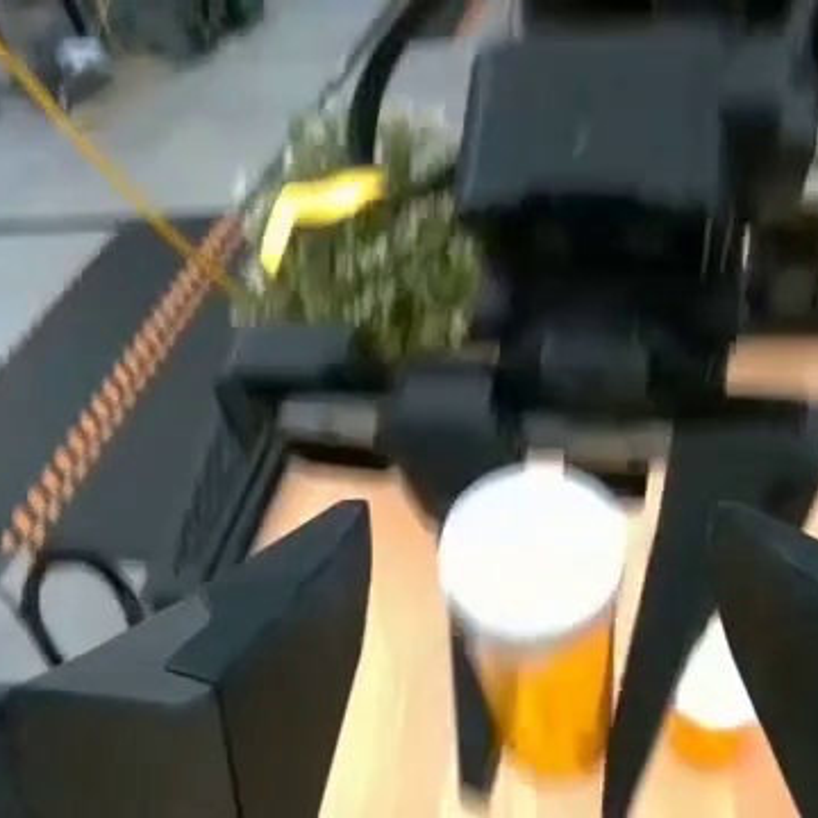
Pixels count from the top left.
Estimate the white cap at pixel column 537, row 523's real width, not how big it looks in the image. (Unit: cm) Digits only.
2.5
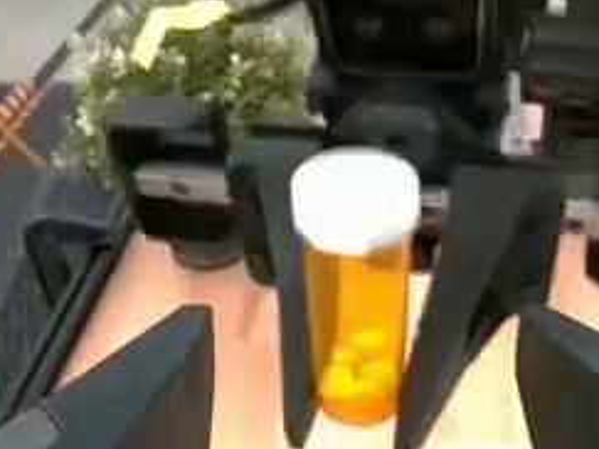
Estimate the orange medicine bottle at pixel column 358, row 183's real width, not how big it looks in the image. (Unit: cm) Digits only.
2.2
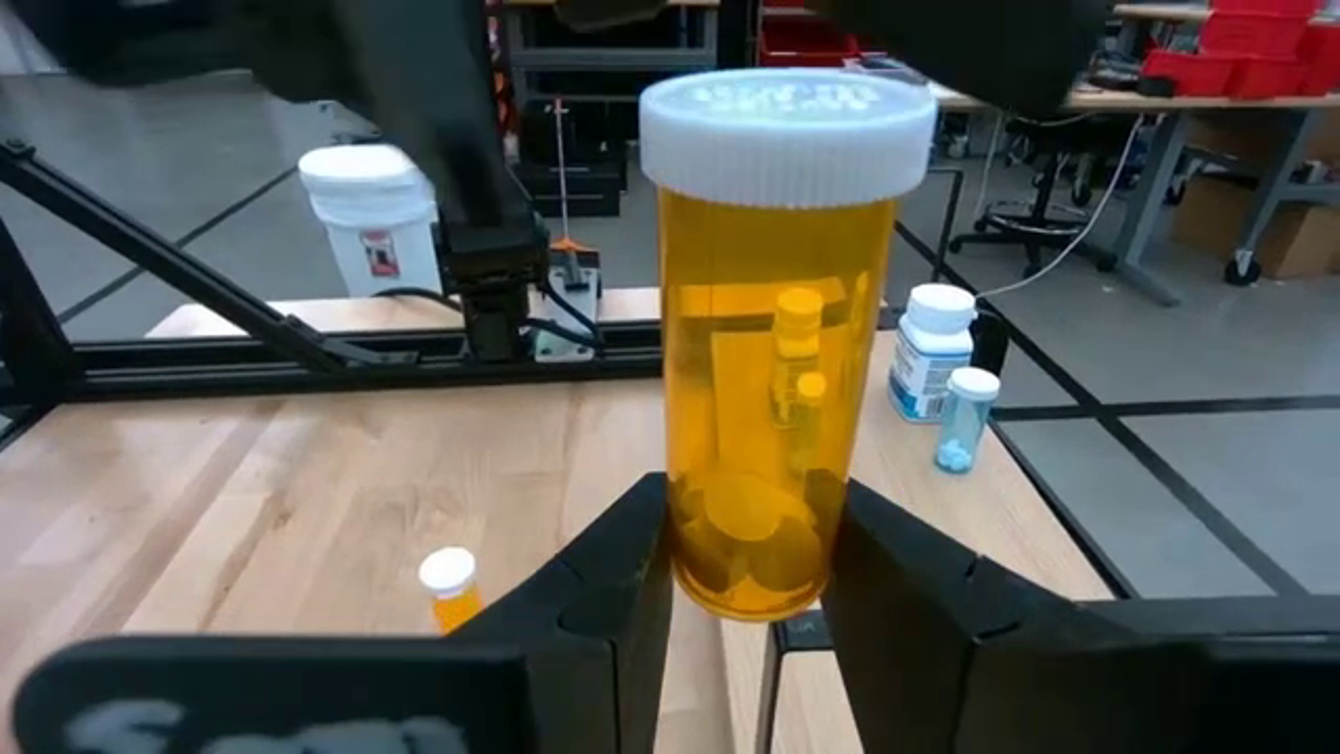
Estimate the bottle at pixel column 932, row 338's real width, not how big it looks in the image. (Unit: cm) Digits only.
4.6
